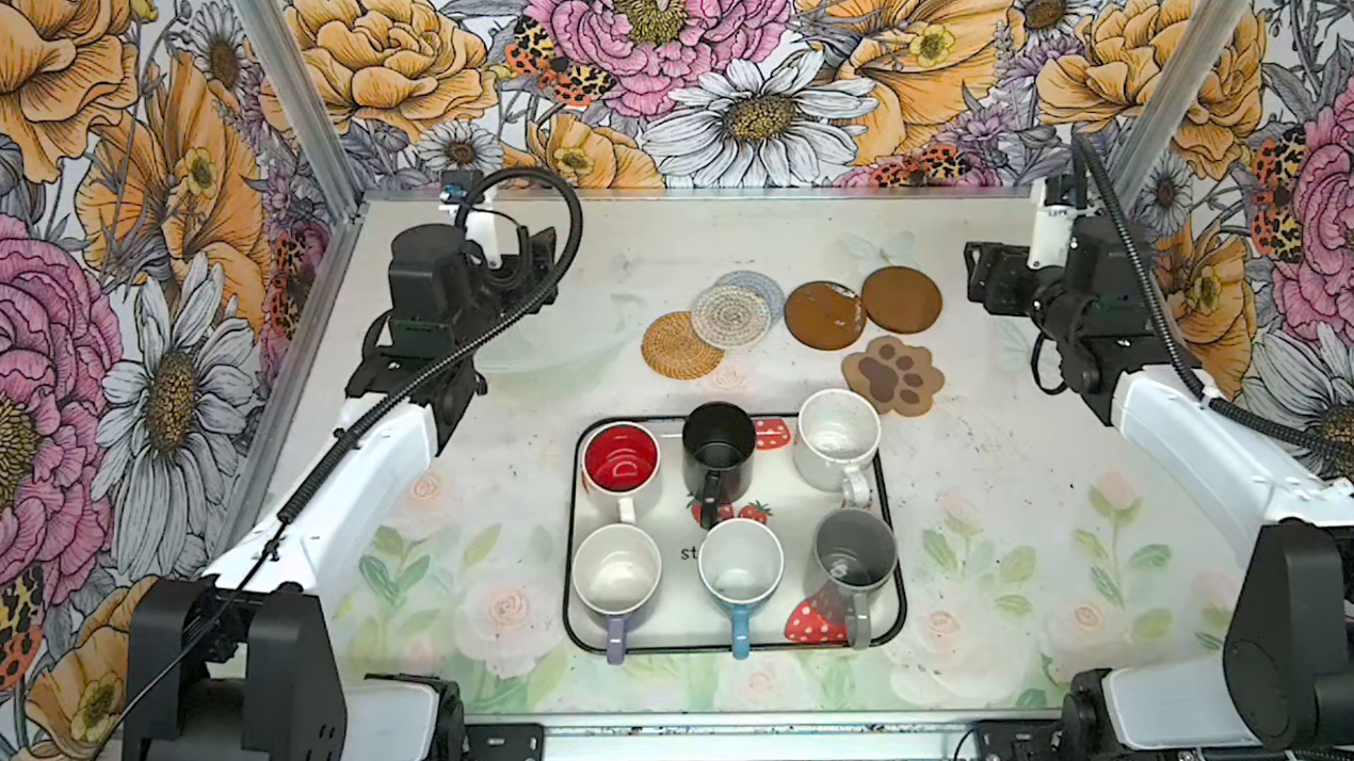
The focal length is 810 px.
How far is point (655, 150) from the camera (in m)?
1.233
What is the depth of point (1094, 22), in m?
1.073
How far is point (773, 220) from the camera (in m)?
1.225
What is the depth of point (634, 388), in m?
1.043
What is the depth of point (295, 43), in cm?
107.6
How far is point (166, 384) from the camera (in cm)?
86.0
